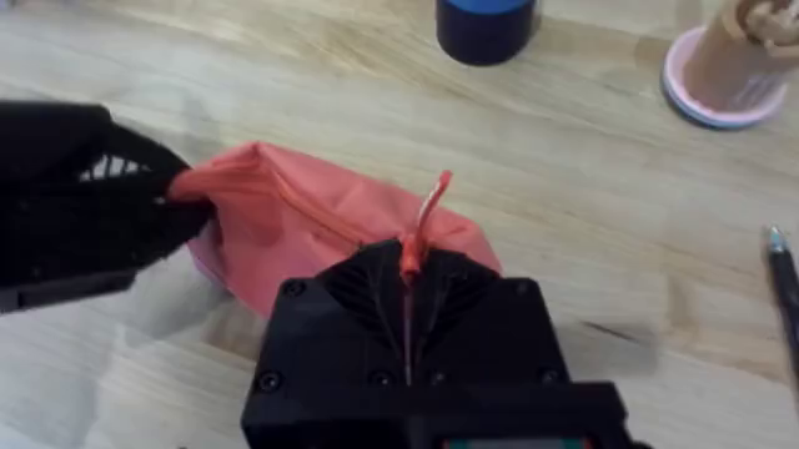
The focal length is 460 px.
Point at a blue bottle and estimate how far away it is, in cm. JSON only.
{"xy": [485, 19], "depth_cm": 31.1}
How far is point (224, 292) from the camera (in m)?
0.319
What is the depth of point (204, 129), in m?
0.362
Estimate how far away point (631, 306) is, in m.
0.294
